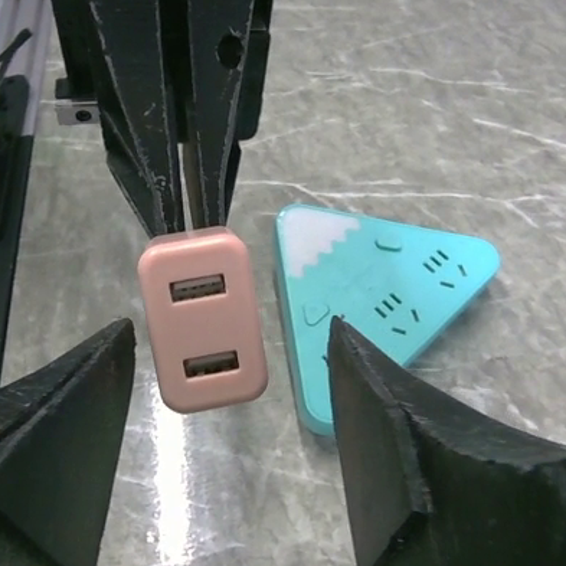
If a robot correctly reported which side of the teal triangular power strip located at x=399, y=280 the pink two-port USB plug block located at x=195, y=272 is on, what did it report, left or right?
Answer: Left.
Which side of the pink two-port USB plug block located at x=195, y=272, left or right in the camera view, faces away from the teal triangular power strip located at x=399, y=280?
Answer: Left.
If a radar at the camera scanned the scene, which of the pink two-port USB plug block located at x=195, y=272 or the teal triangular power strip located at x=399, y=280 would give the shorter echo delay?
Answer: The pink two-port USB plug block.
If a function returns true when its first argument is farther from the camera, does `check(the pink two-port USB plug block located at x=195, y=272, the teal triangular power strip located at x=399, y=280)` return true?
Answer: No.
